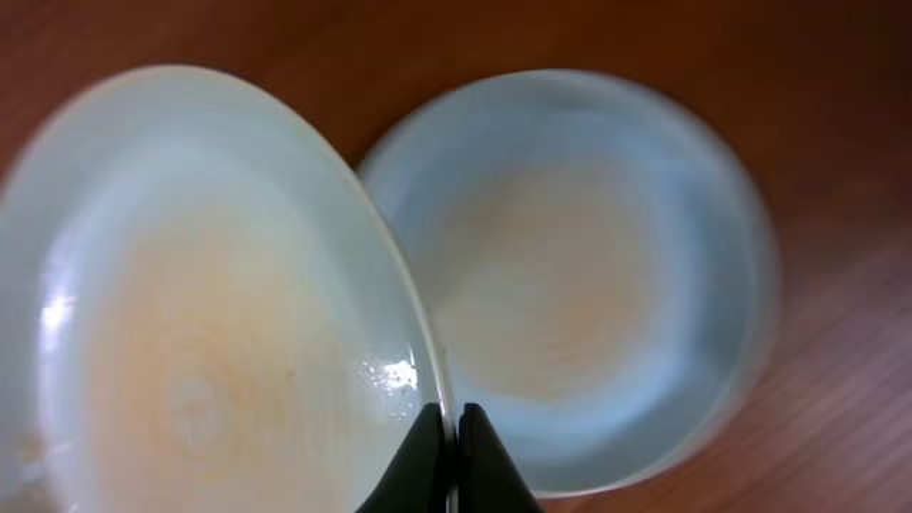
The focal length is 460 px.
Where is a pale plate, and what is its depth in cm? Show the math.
Location: (562, 141)
Edge pixels: (513, 74), (674, 464)
Size in pixels = √((674 − 513)² + (464 − 74)²) = 422 px
True size ≈ 19.7 cm
Depth = focal length × true size ÷ size in pixels = 460 × 19.7 ÷ 422 = 21.5 cm
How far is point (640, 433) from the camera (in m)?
0.204
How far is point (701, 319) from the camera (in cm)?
20.8
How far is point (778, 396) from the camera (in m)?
0.200
